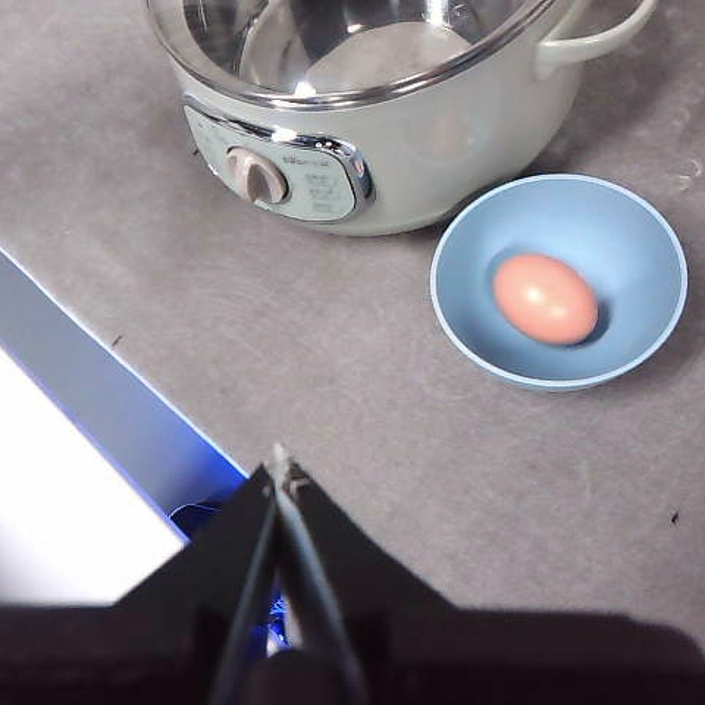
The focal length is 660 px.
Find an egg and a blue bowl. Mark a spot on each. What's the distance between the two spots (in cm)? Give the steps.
Egg: at (544, 300), depth ≈ 35.4 cm
Blue bowl: at (583, 221), depth ≈ 36.8 cm
Difference across the image ≈ 5.3 cm
Depth difference = 36.8 − 35.4 = 1.4 cm
Distance = √(difference across the image² + depth difference²) = √(5.3² + 1.4²) = 5.5 cm
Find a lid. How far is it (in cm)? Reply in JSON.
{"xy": [309, 55], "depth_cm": 46.1}
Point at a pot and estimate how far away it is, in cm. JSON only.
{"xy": [351, 116], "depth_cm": 31.6}
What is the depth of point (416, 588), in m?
0.085
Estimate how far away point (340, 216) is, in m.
0.377
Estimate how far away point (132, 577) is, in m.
0.403
